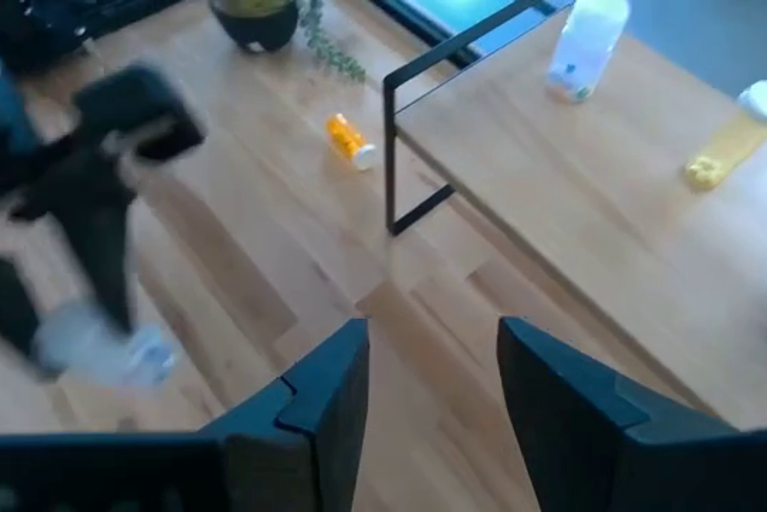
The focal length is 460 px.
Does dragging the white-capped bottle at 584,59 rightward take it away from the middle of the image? yes
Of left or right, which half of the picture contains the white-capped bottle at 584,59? right
